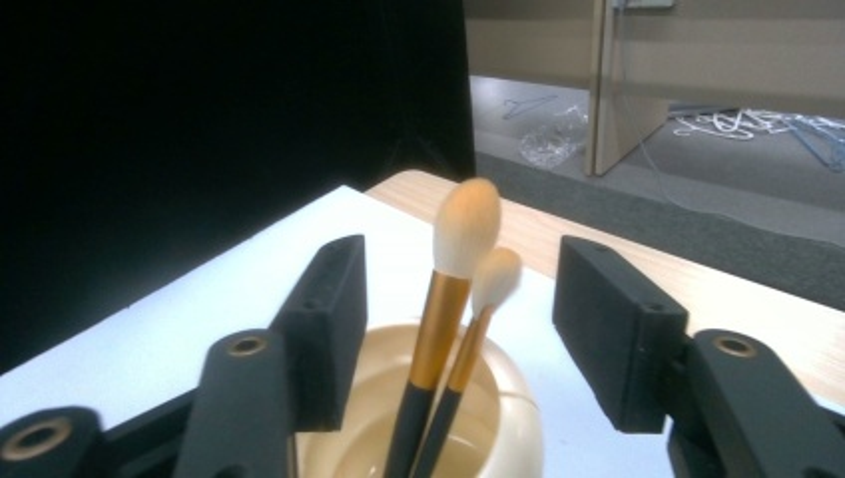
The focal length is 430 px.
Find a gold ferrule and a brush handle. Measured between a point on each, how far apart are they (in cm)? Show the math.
Gold ferrule: at (447, 287), depth ≈ 15.8 cm
Brush handle: at (449, 401), depth ≈ 16.2 cm
Difference across the image ≈ 4.3 cm
Depth difference = 16.2 - 15.8 = 0.4 cm
Distance = √(difference across the image² + depth difference²) = √(4.3² + 0.4²) = 4.3 cm
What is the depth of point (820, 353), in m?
0.268
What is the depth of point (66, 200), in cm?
59.1
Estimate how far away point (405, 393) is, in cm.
16.9
